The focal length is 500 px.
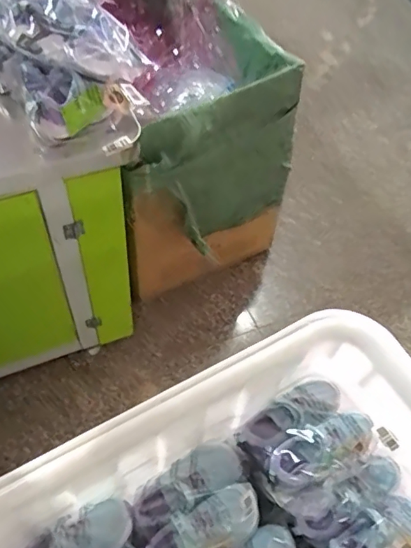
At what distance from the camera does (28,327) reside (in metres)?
1.051

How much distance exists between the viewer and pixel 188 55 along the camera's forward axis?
1.495 meters

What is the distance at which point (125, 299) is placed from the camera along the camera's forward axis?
4.048 ft

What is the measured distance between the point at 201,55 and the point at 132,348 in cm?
83.6

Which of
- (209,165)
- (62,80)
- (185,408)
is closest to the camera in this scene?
(185,408)

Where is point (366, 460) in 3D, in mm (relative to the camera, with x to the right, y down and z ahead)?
(247, 287, 737)

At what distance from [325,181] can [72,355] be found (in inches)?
43.55

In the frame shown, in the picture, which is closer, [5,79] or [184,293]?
[5,79]

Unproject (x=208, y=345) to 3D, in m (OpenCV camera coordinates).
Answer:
(0.009, 0.213, 1.446)

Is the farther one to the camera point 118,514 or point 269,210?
point 269,210

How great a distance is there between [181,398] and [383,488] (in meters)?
0.353

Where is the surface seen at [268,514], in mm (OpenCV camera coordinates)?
(103, 391, 766)

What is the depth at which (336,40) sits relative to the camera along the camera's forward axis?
236.0 cm

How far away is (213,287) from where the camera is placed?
157.2 cm

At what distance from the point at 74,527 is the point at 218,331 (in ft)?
2.816

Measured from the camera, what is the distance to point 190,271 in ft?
4.943

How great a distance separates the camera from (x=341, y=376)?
82.8 cm

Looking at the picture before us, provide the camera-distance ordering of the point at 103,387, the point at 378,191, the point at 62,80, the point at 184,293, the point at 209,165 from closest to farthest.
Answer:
the point at 62,80, the point at 209,165, the point at 103,387, the point at 184,293, the point at 378,191

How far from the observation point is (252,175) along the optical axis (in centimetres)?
131.0

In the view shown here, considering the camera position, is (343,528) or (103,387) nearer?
(343,528)

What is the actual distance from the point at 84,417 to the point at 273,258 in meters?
0.789

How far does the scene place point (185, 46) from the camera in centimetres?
149.6

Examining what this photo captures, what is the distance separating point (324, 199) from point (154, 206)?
0.851 meters
